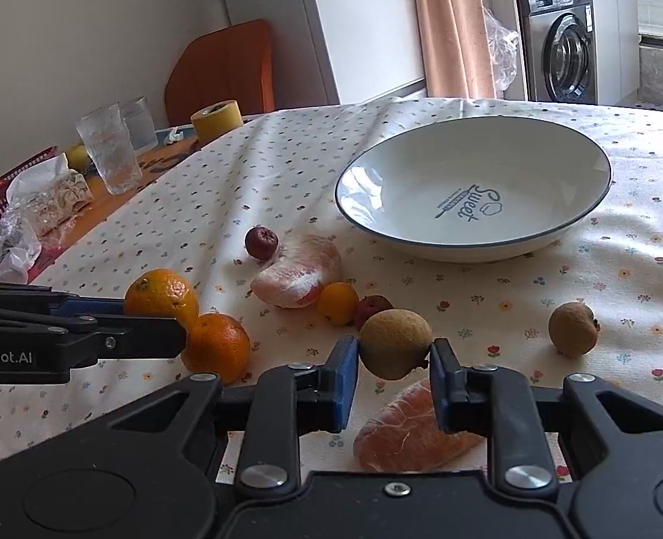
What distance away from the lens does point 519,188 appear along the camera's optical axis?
1.091ft

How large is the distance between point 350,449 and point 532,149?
288 mm

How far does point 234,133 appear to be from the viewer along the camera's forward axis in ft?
2.132

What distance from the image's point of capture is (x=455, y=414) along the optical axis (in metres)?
0.092

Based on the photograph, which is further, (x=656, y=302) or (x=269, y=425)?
(x=656, y=302)

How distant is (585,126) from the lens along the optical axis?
1.356 ft

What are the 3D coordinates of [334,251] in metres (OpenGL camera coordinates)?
(0.002, 0.012, -0.307)

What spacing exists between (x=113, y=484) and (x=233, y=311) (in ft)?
0.865

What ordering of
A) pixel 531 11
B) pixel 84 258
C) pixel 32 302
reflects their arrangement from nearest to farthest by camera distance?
1. pixel 32 302
2. pixel 84 258
3. pixel 531 11

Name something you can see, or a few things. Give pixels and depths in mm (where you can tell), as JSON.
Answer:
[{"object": "smooth white bowl", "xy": [589, 208], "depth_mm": 234}, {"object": "rough brown longan", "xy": [396, 344], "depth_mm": 134}, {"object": "long peeled wedge", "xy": [411, 434]}]

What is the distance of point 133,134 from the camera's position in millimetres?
768

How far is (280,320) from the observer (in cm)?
29.4

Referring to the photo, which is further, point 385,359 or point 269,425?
point 385,359

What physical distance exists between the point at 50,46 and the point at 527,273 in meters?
1.469

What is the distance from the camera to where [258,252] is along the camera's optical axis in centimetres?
35.4

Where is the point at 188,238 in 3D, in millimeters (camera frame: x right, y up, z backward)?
(-140, 28, -424)

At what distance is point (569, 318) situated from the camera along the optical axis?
200 millimetres

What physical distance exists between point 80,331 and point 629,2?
2.811 meters
